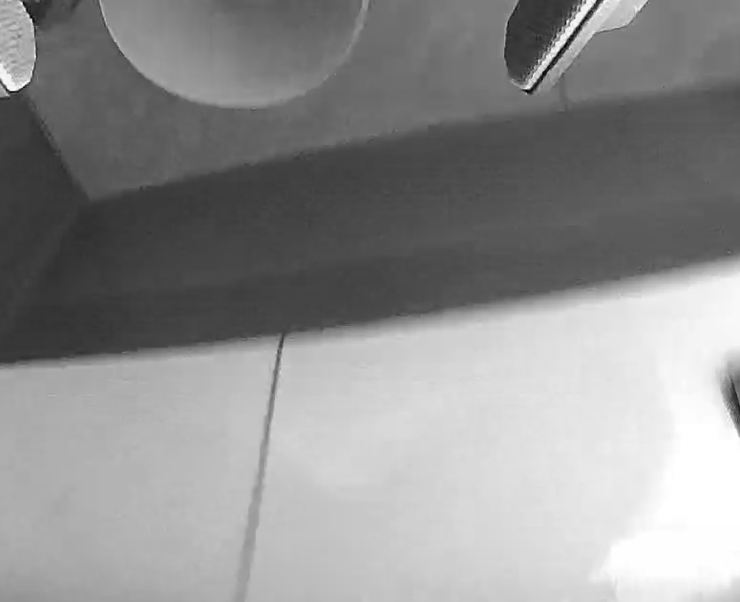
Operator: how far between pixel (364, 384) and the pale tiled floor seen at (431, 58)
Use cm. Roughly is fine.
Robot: 62 cm
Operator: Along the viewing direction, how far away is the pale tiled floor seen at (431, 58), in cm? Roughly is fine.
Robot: 75 cm
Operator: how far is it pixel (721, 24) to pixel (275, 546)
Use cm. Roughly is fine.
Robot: 88 cm
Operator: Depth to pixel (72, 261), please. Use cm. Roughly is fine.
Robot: 80 cm
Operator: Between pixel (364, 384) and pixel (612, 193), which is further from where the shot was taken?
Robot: pixel (612, 193)
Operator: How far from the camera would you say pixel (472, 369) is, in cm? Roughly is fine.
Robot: 24 cm
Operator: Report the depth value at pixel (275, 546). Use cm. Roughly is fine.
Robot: 20 cm
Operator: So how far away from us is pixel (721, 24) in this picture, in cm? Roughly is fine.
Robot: 68 cm
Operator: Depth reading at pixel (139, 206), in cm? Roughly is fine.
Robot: 86 cm
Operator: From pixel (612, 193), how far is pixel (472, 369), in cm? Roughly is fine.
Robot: 51 cm
